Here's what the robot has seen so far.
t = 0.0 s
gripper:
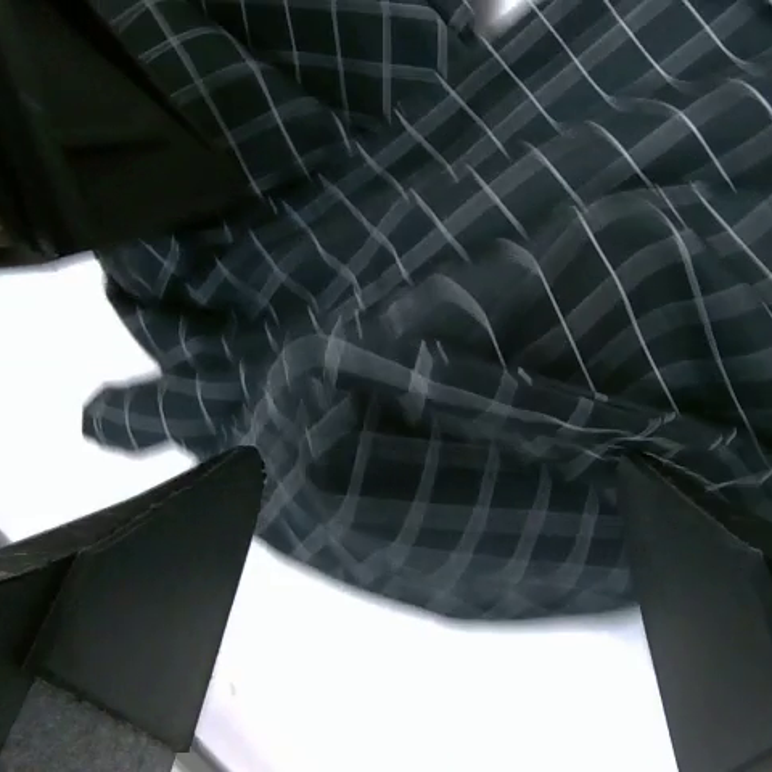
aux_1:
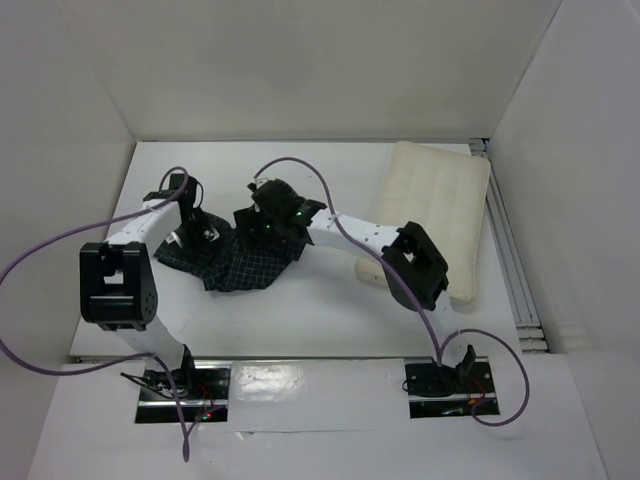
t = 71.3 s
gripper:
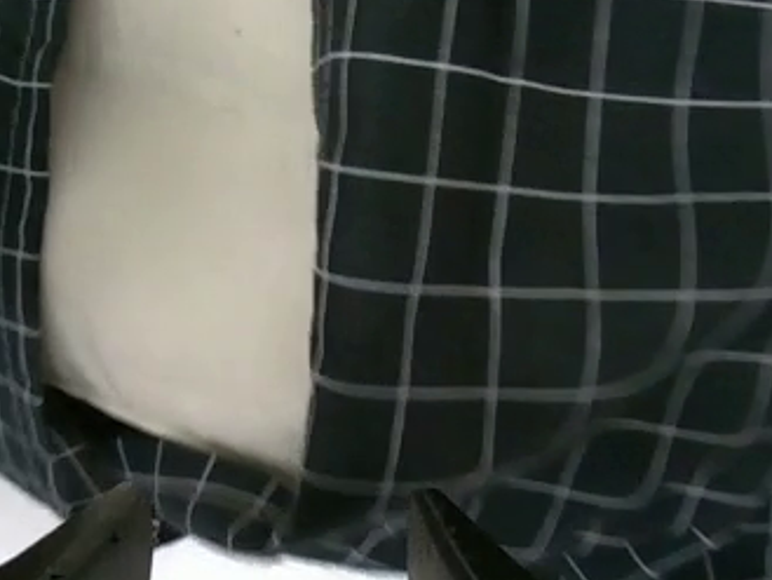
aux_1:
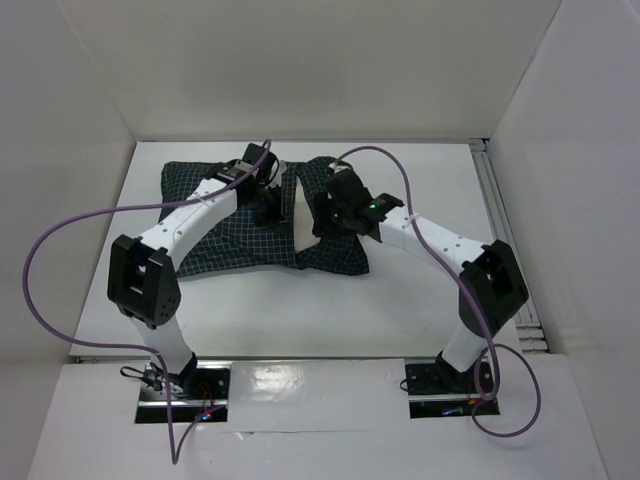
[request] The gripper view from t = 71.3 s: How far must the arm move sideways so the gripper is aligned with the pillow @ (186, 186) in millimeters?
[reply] 19mm to the left
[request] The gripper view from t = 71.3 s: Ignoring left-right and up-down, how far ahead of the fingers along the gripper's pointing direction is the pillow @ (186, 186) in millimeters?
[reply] 66mm
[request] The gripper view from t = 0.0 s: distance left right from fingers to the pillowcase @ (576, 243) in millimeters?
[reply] 32mm to the right
